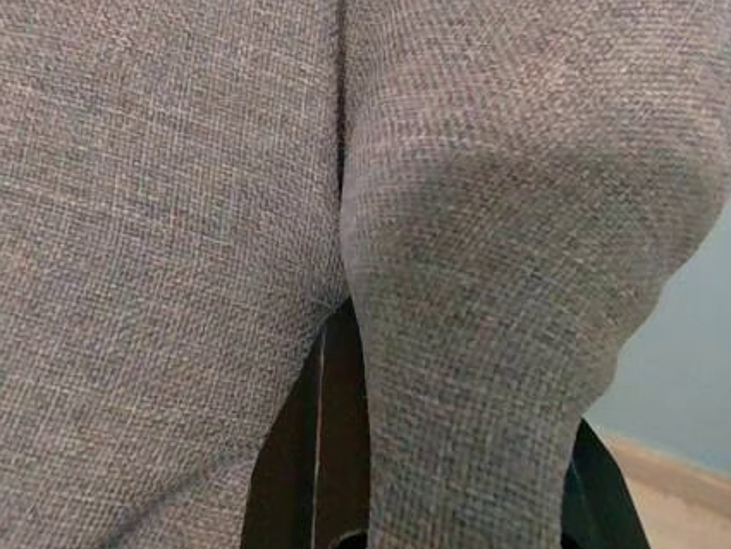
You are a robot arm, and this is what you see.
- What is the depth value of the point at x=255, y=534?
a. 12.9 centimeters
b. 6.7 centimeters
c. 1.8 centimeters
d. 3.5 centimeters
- b
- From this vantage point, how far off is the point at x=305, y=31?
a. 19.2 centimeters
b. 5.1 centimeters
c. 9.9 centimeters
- c
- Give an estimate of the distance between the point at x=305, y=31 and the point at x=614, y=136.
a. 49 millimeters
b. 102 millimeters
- a
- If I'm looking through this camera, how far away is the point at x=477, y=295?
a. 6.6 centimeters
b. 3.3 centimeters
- a
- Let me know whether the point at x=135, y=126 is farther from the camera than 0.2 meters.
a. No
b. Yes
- a
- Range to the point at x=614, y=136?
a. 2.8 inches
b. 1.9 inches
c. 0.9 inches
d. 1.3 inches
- a
